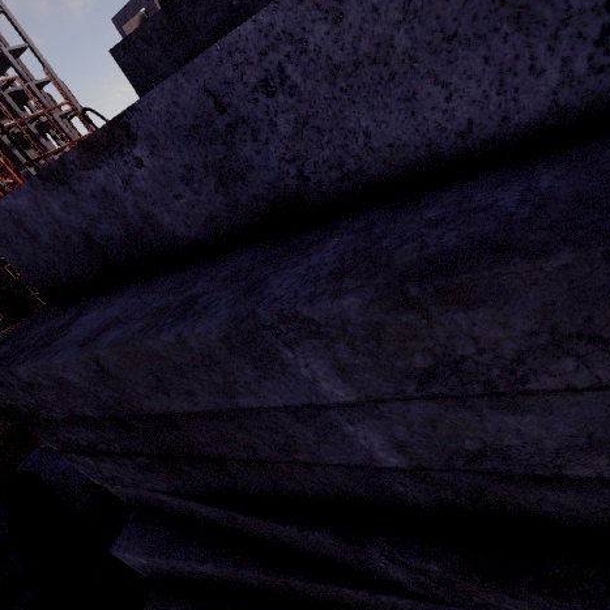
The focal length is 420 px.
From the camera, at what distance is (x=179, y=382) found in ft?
4.10

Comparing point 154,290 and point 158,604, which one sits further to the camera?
point 158,604

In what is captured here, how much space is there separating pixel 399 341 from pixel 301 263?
361mm

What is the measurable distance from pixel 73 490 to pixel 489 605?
222 inches

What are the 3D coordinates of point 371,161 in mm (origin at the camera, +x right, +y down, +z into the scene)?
(180, -378, 1123)

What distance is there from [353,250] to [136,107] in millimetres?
856

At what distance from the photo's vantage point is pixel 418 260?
2.59 ft

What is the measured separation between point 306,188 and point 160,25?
237 cm

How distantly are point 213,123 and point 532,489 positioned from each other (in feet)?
4.31

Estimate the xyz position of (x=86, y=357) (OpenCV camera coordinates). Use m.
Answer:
(-0.68, 0.17, 1.36)

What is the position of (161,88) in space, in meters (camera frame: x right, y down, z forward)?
(-0.40, -0.61, 1.26)

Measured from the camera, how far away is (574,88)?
0.84 metres

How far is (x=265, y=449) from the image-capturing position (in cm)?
137

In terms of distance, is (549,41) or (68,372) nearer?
(549,41)

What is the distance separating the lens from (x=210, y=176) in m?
1.39

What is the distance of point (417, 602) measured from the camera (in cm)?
140

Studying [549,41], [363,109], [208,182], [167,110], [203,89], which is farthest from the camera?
[208,182]

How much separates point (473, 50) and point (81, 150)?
1319mm

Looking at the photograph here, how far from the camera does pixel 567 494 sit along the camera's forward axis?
37.5 inches

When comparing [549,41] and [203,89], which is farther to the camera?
[203,89]

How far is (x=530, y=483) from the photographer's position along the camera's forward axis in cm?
98

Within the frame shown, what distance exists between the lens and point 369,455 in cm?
115

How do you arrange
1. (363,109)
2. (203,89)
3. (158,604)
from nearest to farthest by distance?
1. (363,109)
2. (203,89)
3. (158,604)
